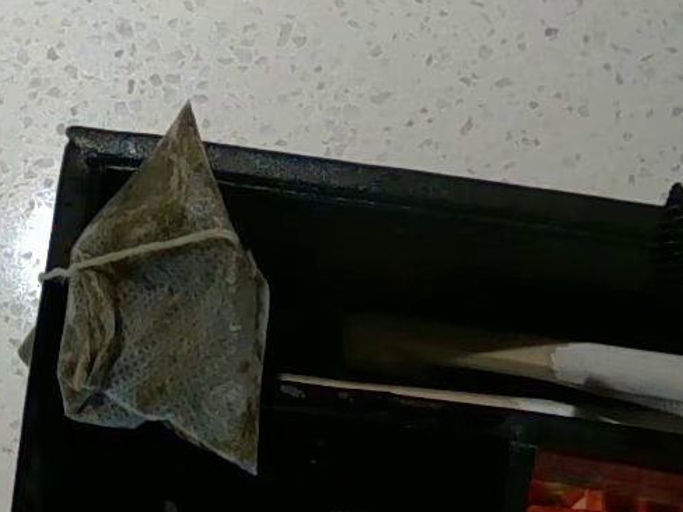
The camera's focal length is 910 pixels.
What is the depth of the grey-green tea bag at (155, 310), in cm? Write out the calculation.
Real size ≈ 4.5 cm
Edges: (147, 421), (169, 126)
Apparent size = √((169 − 147)² + (421 − 126)²) = 296 px
Distance from the camera = focal length × real size ÷ apparent size = 910 × 4.5 ÷ 296 = 13.8 cm
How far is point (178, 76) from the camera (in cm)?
25.2
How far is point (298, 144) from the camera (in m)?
0.251
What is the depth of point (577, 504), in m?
0.169
